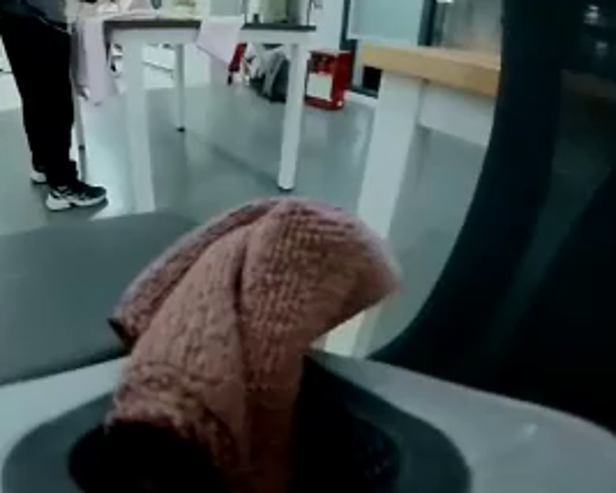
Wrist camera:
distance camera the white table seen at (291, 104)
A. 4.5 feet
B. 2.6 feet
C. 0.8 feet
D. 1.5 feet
A. 4.5 feet
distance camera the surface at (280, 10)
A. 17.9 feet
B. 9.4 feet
B. 9.4 feet
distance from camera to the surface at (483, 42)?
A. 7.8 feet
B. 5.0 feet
A. 7.8 feet
